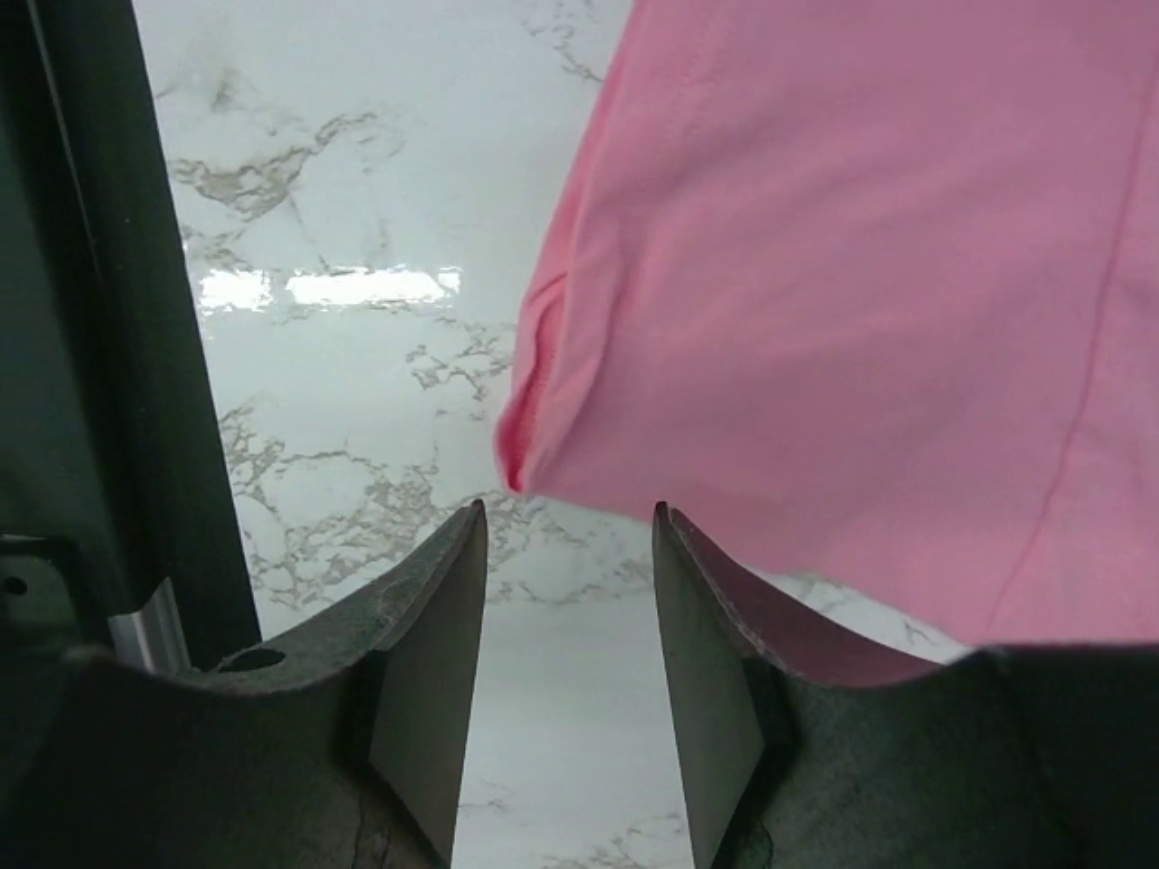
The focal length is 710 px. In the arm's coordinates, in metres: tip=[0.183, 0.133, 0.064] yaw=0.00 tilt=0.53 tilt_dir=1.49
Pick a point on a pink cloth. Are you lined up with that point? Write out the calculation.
Pink cloth: pixel (842, 303)
Where the gripper would land: (558, 442)
Error right in the image ≈ 0.078 m
Error up in the image ≈ 0.039 m
Image right, in the arm's axes = (cos(yaw), sin(yaw)) = (cos(0.00), sin(0.00)) = (1.000, 0.000)
Image up, in the arm's axes = (-sin(yaw), cos(yaw)) = (0.000, 1.000)
Move = error right · image right + error up · image up = 0.078 · (1.000, 0.000) + 0.039 · (0.000, 1.000) = (0.078, 0.039) m
Goal = tip + move = (0.183, 0.133) + (0.078, 0.039) = (0.261, 0.172) m
Length of the move = √(0.078² + 0.039²) = 0.087 m
Lined up (within 0.02 m)? 0.087 ≥ 0.02, so no
